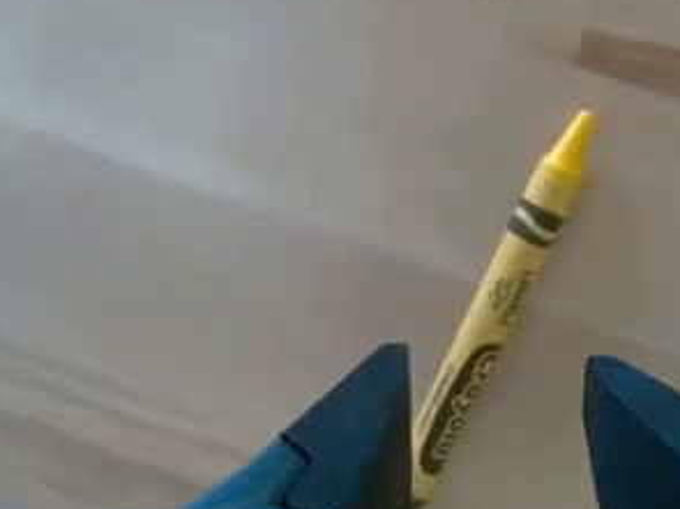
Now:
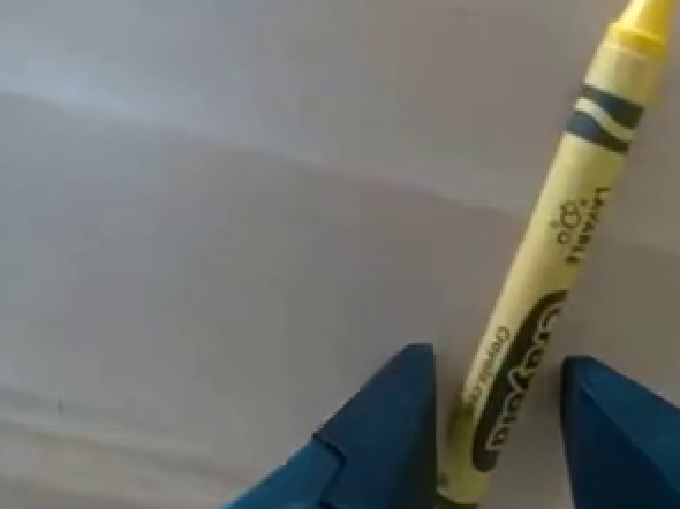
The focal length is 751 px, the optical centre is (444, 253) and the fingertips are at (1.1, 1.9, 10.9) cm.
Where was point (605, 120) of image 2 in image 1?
[532, 225]
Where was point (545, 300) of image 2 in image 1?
[481, 349]
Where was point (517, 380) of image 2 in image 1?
[458, 406]
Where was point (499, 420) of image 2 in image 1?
[442, 436]
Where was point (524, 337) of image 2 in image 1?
[464, 374]
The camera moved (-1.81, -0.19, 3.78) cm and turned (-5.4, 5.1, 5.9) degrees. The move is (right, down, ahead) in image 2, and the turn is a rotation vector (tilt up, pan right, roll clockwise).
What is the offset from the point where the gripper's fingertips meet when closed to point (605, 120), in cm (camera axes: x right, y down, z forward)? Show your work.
In image 1: (532, 225)
Lens distortion: small
Corrected for the turn = (532, 225) rotated by (5.4, -5.1, -5.9) degrees = (458, 149)
Disparity in x = 458 - 605 = -147 px
Pixels from centre = 458 - 444 = 14 px
Depth = (focal length · move right - pixels from centre · move ahead) / disparity = (751 · (-1.81) - 14 · 3.78) / (-147) = (-1359.31 - 52.92) / (-147) = -1412.23 / (-147) = 9.6 cm
Right of the camera = (x - centre x) · depth / focal length = (605 - 444) · 9.6 / 751 = 2.1 cm
Down from the camera = (y - centre y) · depth / focal length = (120 - 253) · 9.6 / 751 = -1.7 cm
Offset = (right, down, depth) - fingertips = (2.1, -1.7, 9.6) - (1.1, 1.9, 10.9) = (1.0, -3.6, -1.3) cm
Would the fingertips close on that exact spot? no
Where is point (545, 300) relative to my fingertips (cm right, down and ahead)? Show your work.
In image 1: (481, 349)
Lens distortion: small
Corrected for the turn = (481, 349) rotated by (5.4, -5.1, -5.9) degrees = (420, 277)
Disparity in x = 420 - 545 = -125 px
Pixels from centre = 420 - 444 = -24 px
Depth = (focal length · move right - pixels from centre · move ahead) / disparity = (751 · (-1.81) - (-24) · 3.78) / (-125) = (-1359.31 - (-90.72)) / (-125) = -1268.59 / (-125) = 10.1 cm
Right of the camera = (x - centre x) · depth / focal length = (545 - 444) · 10.1 / 751 = 1.4 cm
Down from the camera = (y - centre y) · depth / focal length = (300 - 253) · 10.1 / 751 = 0.6 cm
Offset = (right, down, depth) - fingertips = (1.4, 0.6, 10.1) - (1.1, 1.9, 10.9) = (0.3, -1.3, -0.8) cm
Would the fingertips close on that exact spot? maybe
